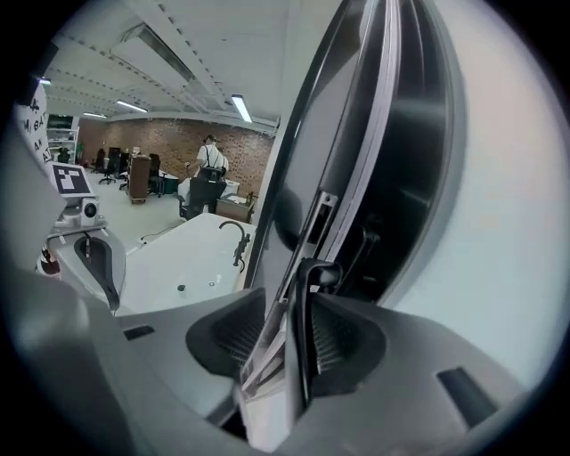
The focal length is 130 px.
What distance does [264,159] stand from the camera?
143.46 inches

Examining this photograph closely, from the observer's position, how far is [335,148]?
0.135 metres

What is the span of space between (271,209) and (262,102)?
3402 mm

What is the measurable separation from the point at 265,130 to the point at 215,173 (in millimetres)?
2595

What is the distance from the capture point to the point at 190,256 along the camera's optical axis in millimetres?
860

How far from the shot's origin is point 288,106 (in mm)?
1933

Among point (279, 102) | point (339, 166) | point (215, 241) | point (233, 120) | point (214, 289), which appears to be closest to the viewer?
point (339, 166)

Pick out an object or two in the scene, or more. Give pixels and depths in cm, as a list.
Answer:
- person [208,174]: 154.7 cm

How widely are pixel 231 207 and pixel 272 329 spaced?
1.858m

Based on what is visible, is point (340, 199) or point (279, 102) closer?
point (340, 199)

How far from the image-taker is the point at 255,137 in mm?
3394

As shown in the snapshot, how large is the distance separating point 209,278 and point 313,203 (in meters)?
0.881

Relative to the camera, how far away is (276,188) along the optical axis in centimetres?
17.4

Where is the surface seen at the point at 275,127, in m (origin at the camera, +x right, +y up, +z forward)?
(-0.312, 2.684, 3.228)

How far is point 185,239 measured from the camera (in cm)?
101.9

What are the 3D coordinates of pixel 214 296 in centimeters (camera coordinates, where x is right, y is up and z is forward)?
(-41.0, -40.2, 64.9)

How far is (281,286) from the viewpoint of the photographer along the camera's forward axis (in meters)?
0.183

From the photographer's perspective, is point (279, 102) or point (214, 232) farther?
point (279, 102)
